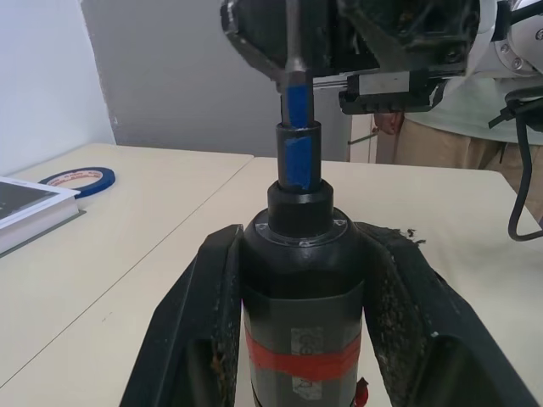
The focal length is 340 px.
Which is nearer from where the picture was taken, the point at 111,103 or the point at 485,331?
the point at 485,331

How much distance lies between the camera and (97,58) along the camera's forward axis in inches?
30.43

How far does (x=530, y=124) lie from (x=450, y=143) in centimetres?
64.4

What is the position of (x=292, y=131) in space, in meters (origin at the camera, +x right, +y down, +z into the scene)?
(0.004, -0.016, 0.073)

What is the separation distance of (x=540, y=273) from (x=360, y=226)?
0.308 metres

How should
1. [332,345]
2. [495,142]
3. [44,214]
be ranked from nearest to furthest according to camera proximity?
1. [332,345]
2. [44,214]
3. [495,142]

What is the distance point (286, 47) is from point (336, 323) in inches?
2.54

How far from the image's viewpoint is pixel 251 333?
9.0cm

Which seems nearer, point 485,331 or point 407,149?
point 485,331

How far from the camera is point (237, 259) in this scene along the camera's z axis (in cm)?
8.3

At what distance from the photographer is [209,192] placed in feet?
1.615

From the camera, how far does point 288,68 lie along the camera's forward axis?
7.1 centimetres

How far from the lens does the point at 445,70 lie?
10.9 cm

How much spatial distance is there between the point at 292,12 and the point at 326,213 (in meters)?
0.044

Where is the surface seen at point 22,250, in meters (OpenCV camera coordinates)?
(-0.279, 0.049, 0.364)

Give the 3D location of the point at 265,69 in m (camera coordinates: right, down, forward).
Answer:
(-0.002, -0.030, 0.071)

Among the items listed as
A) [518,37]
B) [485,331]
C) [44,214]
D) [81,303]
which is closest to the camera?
[485,331]

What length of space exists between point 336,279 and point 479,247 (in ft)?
1.083

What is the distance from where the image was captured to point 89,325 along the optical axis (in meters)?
0.264

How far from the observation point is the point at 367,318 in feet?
0.281

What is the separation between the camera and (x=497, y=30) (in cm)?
16.5

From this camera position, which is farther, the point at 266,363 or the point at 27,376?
the point at 27,376

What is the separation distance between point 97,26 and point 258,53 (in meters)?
0.856
